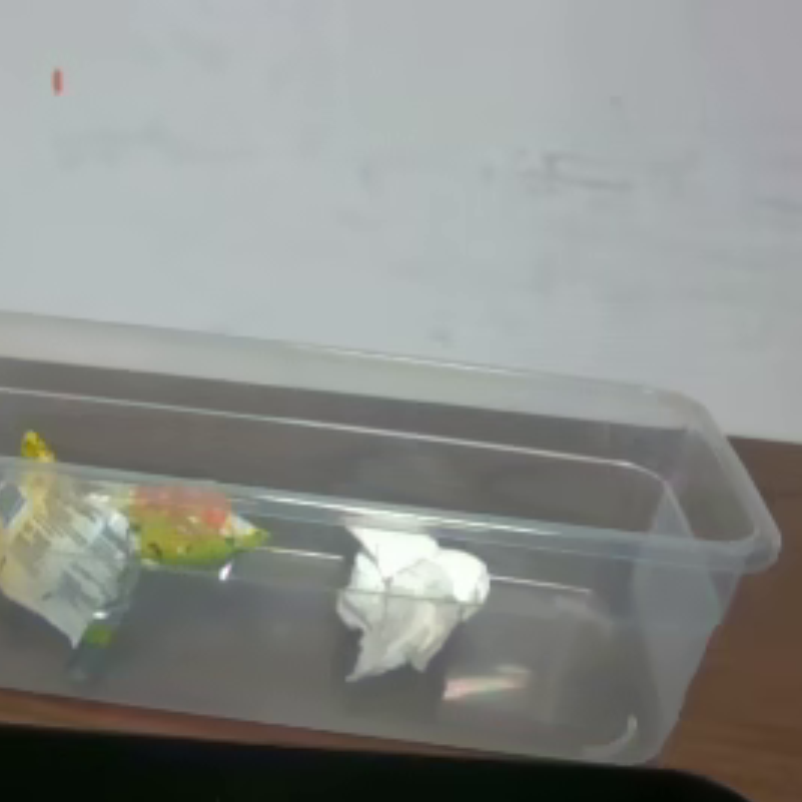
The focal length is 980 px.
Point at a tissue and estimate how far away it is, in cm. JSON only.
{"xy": [407, 602], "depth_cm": 31.1}
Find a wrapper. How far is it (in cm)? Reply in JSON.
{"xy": [82, 542], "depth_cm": 31.0}
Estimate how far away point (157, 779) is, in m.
0.287
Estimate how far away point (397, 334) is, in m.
0.598
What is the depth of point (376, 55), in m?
0.520
